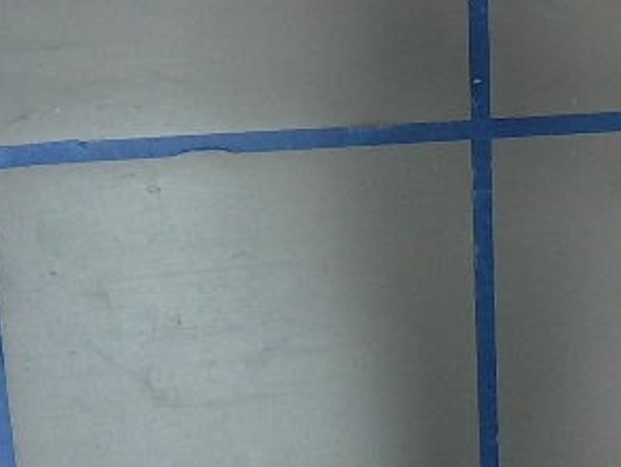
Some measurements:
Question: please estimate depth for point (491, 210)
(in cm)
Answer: 48.0 centimeters

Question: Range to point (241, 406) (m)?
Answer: 0.501 meters

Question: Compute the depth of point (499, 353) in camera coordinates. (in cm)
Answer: 49.8 centimeters

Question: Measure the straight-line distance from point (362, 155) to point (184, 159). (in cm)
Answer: 8.5 centimeters

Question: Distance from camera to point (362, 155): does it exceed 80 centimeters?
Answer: no

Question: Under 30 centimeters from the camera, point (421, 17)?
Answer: no

